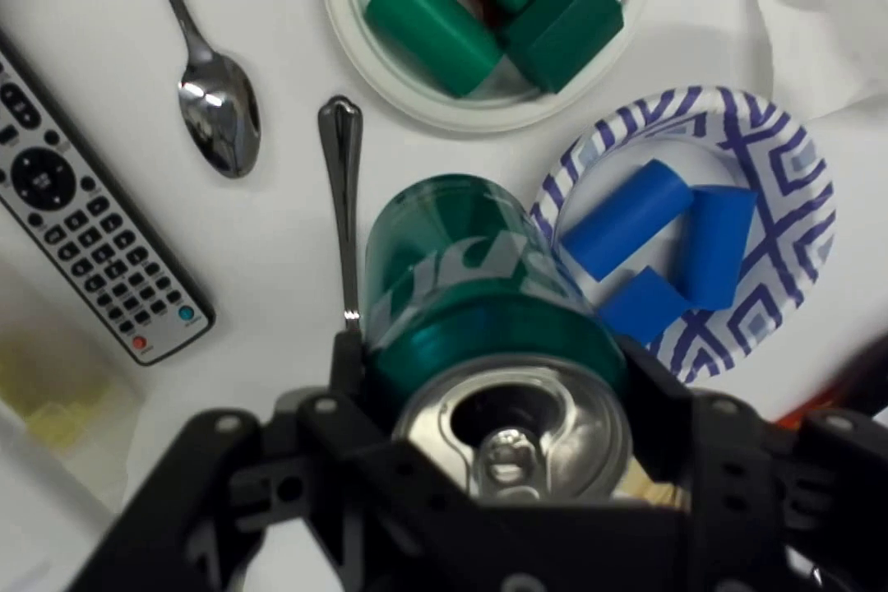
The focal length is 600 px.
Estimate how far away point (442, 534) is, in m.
0.080
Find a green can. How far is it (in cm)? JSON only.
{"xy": [473, 271], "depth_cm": 14.2}
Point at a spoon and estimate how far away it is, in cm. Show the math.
Pixel: (221, 116)
Opposite edges: (178, 93), (249, 81)
Size in the image = √((249 − 178)² + (93 − 81)²) = 72 px
Real size ≈ 3.3 cm
Depth = focal length × real size / size in the image = 600 × 3.3 / 72 = 27.5 cm
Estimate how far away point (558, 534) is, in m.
0.089
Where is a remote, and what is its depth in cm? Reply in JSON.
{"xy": [77, 221], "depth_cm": 28.7}
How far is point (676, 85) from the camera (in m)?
0.295
